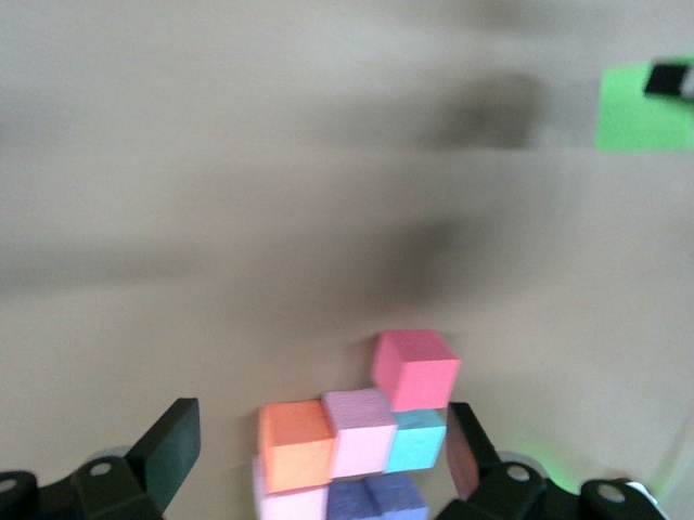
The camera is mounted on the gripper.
Verify: the purple blocks at [377, 499] has smaller depth from the camera than the spot at pixel [618, 378].
=> yes
Can you tell how far the spot at pixel [293, 465] is from the camera? Answer in centimetres. Leave out the unit.
=> 40.3
How far into the scene is the spot at pixel [355, 431], counting from the camera? Answer in centimetres. Leave out the unit.
=> 41.3
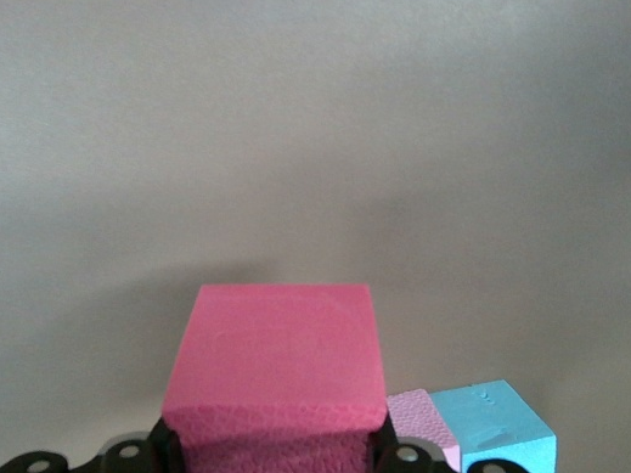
Verify: the red block at [276, 358] has smaller depth from the camera than the spot at pixel [409, 412].
=> yes
Can you tell how far the spot at pixel [48, 83] is from the camera? Answer in centimetres. Leave out the unit.
=> 24.1
How far into the scene is the spot at pixel [319, 412], counting from the camera? Answer in centimetres. Leave out the unit.
=> 12.1
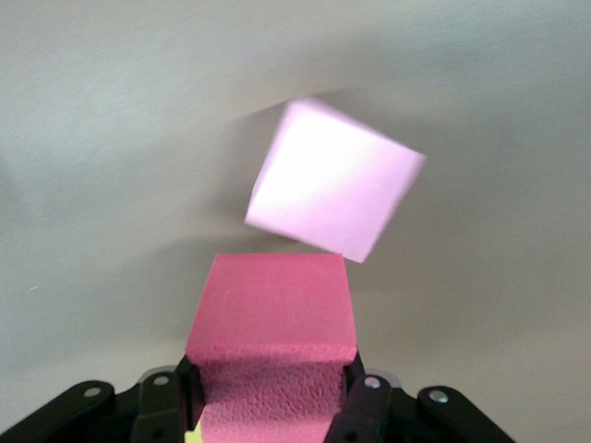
Verify: the spot at pixel [369, 68] has smaller depth from the camera than the spot at pixel [358, 392].
=> no
Can you tell how far the red block at [271, 315] is from the camera? Answer in centimetres. Leave out the unit.
=> 13.5
How far into the scene is the spot at pixel [216, 302], counting from the camera? Answer in centimetres. Leave out the unit.
=> 14.0
